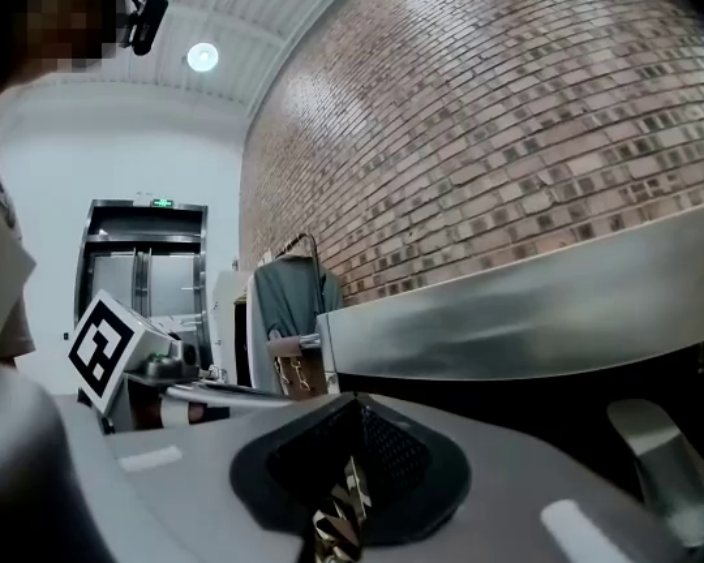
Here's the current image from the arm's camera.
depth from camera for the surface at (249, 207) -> 2.54 m.
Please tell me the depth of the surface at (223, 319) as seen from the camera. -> 1.84 m.
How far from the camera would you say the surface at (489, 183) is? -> 0.53 m.
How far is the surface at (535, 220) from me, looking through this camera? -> 0.43 m.
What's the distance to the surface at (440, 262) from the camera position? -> 0.66 m.
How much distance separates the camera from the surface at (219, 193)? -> 2.95 m.
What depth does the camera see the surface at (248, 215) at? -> 2.58 m.
